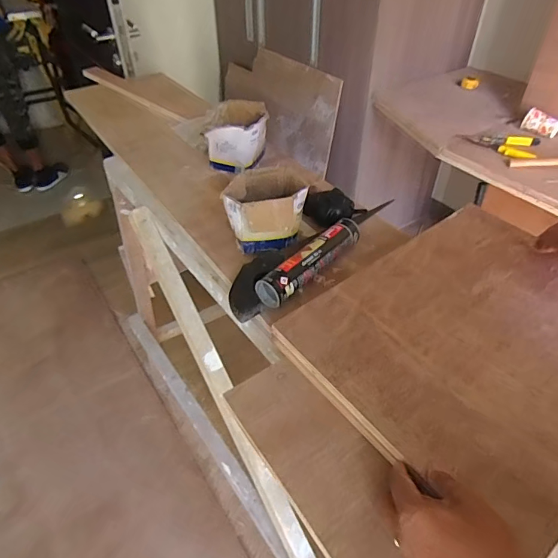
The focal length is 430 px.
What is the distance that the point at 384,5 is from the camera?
153.0cm

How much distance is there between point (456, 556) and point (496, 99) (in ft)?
4.909

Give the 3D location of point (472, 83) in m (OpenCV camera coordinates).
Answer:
(0.677, -0.683, 1.500)

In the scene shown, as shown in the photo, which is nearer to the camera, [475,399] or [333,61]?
[475,399]

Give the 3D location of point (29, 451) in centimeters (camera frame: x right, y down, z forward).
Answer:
(-73.7, 50.9, 126.9)

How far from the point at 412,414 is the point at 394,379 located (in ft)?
0.150

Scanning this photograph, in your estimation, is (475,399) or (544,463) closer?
(544,463)

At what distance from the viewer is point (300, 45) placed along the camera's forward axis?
1820 mm

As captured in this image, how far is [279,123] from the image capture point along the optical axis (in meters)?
1.871

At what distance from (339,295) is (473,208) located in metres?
0.314

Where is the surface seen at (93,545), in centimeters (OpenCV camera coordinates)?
(-48.3, 69.3, 111.5)

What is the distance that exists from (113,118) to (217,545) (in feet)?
3.808

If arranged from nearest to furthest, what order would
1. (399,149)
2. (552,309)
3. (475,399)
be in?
1. (475,399)
2. (552,309)
3. (399,149)

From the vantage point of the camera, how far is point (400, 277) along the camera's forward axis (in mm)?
629

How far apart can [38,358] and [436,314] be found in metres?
1.458

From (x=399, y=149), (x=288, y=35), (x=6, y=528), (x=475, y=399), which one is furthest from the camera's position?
(x=399, y=149)

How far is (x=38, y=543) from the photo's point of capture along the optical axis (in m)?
1.103

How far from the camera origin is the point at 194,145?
101.6 centimetres

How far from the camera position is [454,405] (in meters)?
0.486

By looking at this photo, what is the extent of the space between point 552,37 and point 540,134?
25.2 centimetres

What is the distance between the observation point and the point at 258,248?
71.9cm

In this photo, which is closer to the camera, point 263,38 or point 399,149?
point 263,38

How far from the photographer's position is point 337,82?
1602 mm
